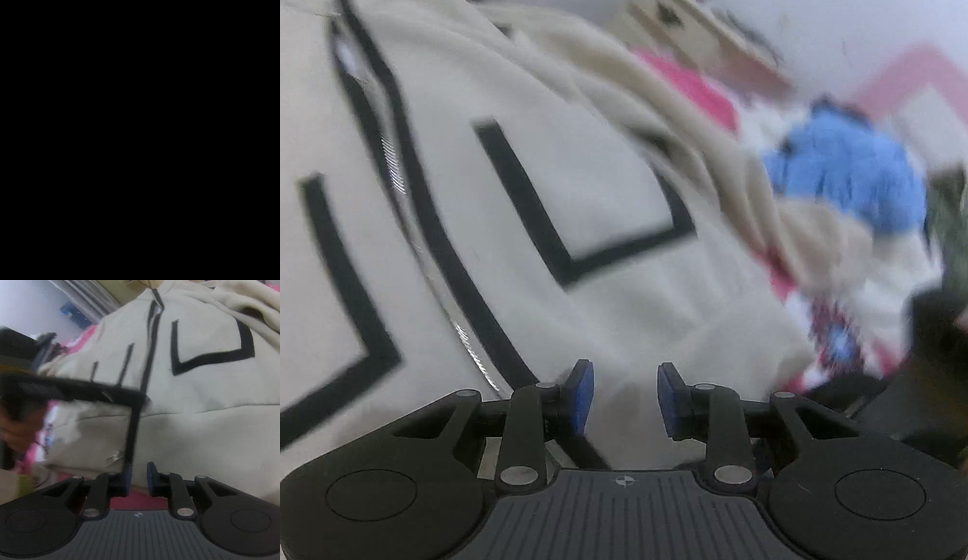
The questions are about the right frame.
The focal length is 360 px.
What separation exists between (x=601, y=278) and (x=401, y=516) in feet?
0.469

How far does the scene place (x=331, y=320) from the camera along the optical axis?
0.381 ft

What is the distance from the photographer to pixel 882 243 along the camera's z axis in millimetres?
387

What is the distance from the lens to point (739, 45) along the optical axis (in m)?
0.698

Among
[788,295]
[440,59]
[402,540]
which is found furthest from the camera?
[788,295]

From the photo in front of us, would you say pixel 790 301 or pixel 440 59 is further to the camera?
pixel 790 301

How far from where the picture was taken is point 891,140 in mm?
372

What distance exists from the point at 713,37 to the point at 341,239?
91.2 centimetres

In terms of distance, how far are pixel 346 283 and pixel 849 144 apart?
0.498m

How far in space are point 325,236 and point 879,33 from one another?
1241 mm

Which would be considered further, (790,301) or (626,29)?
(626,29)

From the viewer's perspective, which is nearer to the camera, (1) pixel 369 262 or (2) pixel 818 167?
(1) pixel 369 262

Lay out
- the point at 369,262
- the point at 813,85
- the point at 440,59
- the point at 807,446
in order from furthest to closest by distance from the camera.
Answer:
1. the point at 813,85
2. the point at 440,59
3. the point at 369,262
4. the point at 807,446

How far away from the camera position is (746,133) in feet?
1.403

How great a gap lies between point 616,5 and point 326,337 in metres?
1.363

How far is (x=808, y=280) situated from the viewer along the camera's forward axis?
33.1 cm

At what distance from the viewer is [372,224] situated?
0.141 meters

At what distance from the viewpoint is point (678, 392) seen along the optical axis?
0.332ft

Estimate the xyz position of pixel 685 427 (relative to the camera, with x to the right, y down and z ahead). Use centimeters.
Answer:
(1.7, 4.0, 9.3)

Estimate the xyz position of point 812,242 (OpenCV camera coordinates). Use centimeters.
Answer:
(18.2, -3.7, 31.7)

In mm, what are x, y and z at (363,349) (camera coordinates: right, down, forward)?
(-108, 28, 120)

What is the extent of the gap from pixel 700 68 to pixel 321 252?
91.6 centimetres

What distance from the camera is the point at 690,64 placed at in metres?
0.812
